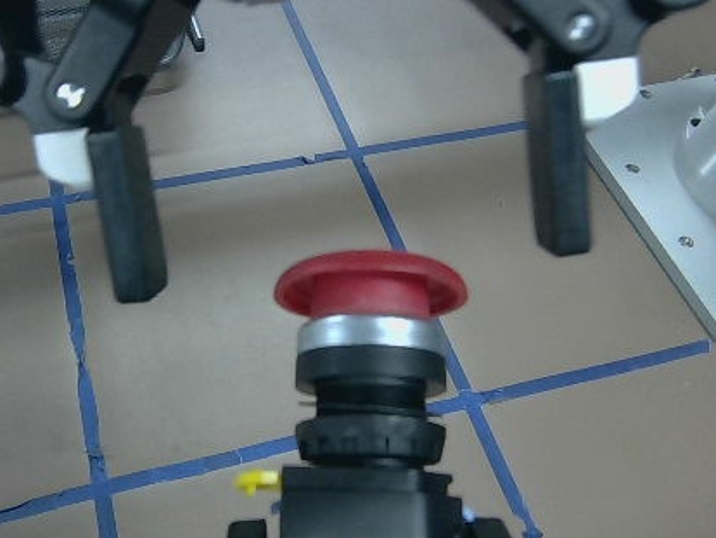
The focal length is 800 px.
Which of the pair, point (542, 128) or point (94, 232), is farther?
point (94, 232)

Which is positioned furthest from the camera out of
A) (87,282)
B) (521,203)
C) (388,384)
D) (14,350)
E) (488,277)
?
(521,203)

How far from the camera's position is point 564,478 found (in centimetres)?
50.5

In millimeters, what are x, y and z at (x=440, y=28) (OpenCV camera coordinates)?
(78, -230, 777)

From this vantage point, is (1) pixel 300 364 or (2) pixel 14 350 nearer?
(1) pixel 300 364

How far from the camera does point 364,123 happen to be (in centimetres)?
68.4

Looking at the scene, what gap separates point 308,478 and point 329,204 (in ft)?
1.62

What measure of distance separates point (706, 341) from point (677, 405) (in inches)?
2.48

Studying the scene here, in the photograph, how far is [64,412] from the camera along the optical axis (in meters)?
0.49

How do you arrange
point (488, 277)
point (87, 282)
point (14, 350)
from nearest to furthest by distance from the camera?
1. point (14, 350)
2. point (87, 282)
3. point (488, 277)

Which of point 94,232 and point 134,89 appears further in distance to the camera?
point 94,232

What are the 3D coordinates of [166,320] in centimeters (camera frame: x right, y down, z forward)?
(-13.1, 3.6, 54.0)

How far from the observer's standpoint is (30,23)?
0.16m

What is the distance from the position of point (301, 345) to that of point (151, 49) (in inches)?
2.60

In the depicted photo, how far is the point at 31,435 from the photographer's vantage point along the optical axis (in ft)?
1.57

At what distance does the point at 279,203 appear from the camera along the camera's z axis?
0.62m

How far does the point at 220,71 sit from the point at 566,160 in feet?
1.90

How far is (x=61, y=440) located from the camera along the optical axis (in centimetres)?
47.9

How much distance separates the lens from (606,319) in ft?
1.92

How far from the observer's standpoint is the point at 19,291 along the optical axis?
541 millimetres

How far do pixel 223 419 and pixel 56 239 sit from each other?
0.19m

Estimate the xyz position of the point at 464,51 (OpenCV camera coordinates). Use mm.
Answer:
(99, -203, 760)

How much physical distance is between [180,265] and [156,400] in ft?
0.36
